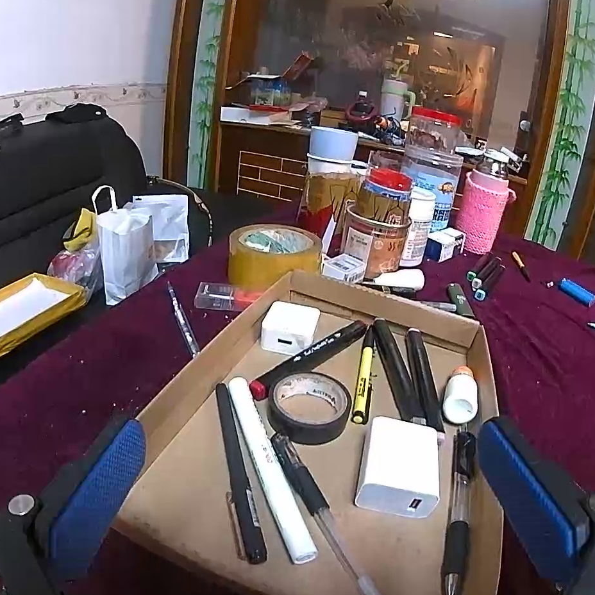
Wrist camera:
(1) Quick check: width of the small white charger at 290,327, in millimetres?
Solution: About 46 millimetres
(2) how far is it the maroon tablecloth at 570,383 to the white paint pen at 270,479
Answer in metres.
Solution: About 0.338 metres
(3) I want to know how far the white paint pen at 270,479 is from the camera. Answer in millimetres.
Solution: About 208 millimetres
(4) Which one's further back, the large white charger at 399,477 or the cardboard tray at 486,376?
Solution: The cardboard tray
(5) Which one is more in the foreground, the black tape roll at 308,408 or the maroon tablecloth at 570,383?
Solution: The black tape roll
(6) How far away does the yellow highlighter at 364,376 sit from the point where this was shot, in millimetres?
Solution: About 311 millimetres
